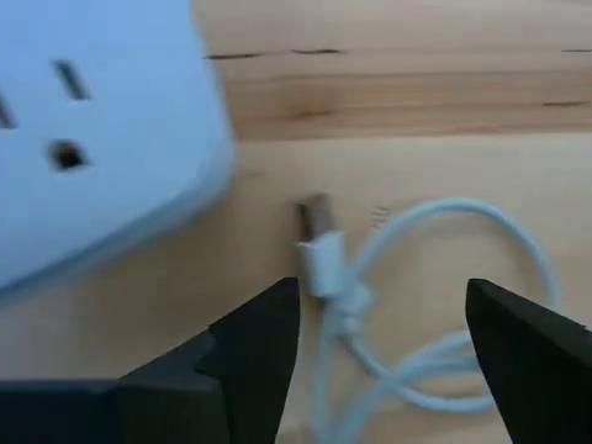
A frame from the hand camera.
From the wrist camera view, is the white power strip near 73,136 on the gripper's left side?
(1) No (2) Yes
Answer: 2
